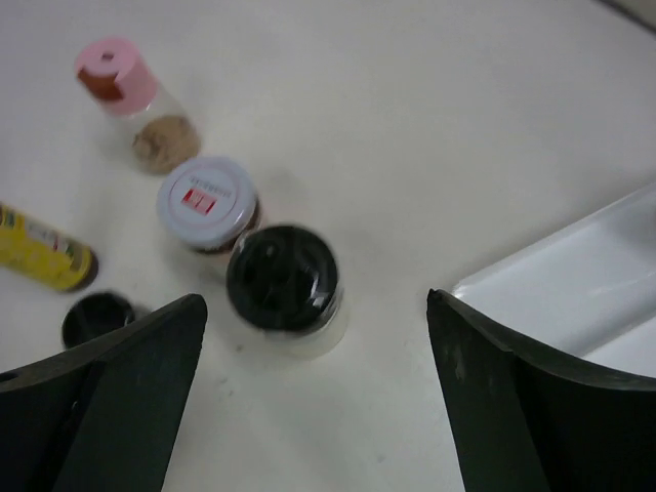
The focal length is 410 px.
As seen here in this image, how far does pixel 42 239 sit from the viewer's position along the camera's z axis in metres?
0.282

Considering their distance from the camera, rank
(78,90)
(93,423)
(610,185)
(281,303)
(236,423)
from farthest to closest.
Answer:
(78,90) → (610,185) → (236,423) → (281,303) → (93,423)

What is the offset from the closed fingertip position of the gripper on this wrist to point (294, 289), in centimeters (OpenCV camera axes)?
(-1.3, 0.2, 6.0)

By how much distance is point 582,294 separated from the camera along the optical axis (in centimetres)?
30.4

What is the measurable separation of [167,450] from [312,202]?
0.848ft

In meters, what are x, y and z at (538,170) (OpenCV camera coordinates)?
(0.180, -0.068, 0.347)

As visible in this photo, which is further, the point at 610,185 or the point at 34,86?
the point at 34,86

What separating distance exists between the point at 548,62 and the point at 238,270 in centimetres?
36.6

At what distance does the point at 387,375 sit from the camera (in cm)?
29.7

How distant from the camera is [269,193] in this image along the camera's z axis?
14.09 inches

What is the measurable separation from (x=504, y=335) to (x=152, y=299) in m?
0.300

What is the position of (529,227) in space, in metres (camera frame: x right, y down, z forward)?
(0.163, -0.018, 0.330)

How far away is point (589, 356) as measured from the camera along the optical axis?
0.930 ft

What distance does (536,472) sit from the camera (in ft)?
0.237

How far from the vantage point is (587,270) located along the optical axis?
0.311m

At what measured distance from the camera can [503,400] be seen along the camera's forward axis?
0.085 m

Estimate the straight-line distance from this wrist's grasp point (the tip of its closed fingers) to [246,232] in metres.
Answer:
0.124

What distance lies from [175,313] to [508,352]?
0.092 meters

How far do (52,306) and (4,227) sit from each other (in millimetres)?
105

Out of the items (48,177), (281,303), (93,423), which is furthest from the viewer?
(48,177)

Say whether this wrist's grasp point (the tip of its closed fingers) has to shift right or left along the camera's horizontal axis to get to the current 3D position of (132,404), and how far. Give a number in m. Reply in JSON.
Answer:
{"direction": "left", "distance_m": 0.041}

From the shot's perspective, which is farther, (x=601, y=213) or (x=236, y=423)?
(x=601, y=213)

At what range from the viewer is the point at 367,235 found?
1.107ft

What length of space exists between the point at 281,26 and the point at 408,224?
0.264 meters

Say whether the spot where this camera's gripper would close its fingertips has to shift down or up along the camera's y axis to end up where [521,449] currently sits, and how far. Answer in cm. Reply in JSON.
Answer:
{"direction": "down", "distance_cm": 1.9}

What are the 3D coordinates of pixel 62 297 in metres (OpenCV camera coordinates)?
(-0.225, 0.041, 0.337)
